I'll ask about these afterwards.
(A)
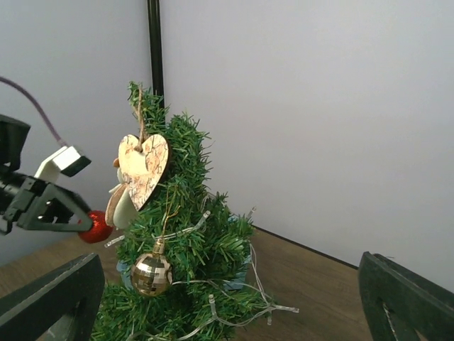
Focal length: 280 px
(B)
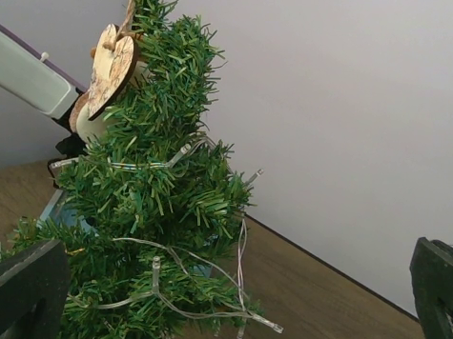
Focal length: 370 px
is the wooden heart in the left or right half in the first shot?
left
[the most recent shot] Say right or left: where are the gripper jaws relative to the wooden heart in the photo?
right
